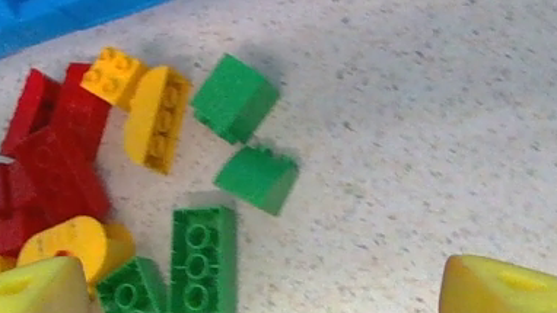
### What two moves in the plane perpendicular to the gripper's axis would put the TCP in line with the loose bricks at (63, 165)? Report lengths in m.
Left: 0.120 m and down: 0.133 m.

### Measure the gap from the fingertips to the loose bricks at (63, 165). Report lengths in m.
0.286 m.

